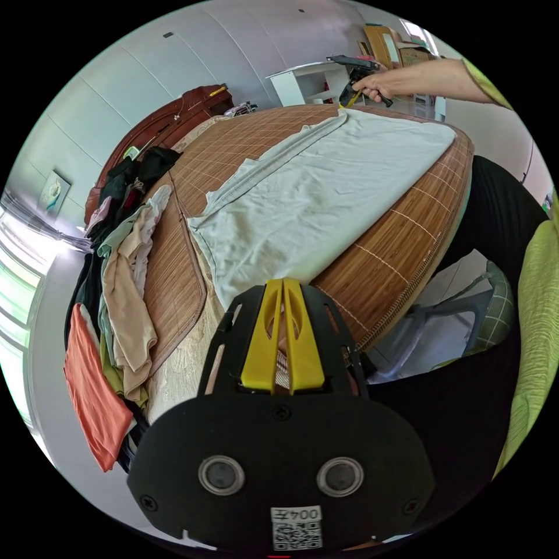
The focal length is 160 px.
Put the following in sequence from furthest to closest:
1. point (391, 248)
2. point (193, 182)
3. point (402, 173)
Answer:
point (193, 182), point (402, 173), point (391, 248)

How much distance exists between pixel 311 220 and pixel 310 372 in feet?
0.617

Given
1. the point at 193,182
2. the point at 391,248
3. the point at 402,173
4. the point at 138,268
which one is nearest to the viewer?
the point at 391,248

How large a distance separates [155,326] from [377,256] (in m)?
0.412

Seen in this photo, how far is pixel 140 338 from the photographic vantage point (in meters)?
0.262

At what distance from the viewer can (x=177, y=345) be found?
0.226m

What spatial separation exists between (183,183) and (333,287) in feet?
2.468

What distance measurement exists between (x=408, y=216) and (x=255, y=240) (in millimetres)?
205

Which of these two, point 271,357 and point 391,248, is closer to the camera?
point 271,357

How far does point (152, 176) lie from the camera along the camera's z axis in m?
0.891

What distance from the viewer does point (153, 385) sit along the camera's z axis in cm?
22.2

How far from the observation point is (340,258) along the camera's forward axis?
0.162m

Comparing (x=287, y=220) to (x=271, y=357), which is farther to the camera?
(x=287, y=220)

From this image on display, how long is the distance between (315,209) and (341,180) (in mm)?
77

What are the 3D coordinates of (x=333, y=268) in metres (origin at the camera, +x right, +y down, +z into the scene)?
(0.053, -0.017, 0.161)

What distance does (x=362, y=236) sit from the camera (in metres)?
0.160

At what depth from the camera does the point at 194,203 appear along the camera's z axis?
0.401 meters

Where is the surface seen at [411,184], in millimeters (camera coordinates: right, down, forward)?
(174, -133, 152)

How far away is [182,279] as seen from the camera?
11.51 inches

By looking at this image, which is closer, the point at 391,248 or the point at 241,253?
the point at 391,248

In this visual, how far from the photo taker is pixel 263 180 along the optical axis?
303 millimetres

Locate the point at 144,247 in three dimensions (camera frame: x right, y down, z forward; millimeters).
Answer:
(-428, -117, 405)

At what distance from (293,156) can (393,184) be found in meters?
0.240
